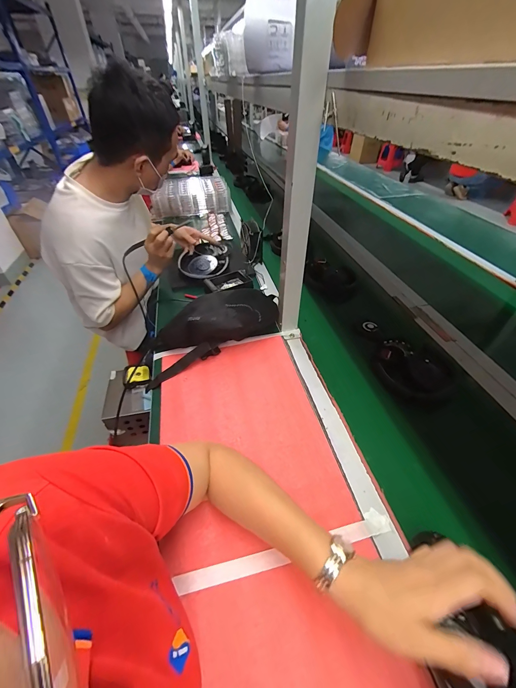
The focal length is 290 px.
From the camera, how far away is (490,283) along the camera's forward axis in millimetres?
940

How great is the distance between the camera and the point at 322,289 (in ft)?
2.729

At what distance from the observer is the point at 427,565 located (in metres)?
0.263

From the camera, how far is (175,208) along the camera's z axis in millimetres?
1317

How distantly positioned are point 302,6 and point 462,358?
2.161ft

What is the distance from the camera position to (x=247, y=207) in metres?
1.559

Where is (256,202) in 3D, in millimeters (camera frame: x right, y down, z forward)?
(-10, -772, 1560)

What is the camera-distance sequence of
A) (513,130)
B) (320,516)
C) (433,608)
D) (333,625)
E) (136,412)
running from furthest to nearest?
(136,412), (320,516), (333,625), (433,608), (513,130)

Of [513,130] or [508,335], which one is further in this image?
[508,335]

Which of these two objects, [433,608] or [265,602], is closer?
[433,608]

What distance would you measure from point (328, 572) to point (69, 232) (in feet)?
2.595

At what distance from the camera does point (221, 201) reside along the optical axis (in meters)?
1.296

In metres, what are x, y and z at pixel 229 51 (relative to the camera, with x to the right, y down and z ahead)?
(-0.090, -0.937, 0.913)

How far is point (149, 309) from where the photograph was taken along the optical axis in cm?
96.4

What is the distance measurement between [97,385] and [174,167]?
1580 millimetres

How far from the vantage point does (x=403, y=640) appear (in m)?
0.225

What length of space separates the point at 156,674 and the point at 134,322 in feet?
2.968

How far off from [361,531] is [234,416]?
0.835ft

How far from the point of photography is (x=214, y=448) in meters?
0.392

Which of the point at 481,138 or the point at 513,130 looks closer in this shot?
the point at 513,130

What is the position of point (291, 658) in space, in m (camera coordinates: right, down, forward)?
(0.034, 0.326, 0.295)

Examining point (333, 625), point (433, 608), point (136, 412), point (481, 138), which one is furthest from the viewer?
point (136, 412)

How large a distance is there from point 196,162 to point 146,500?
97.19 inches
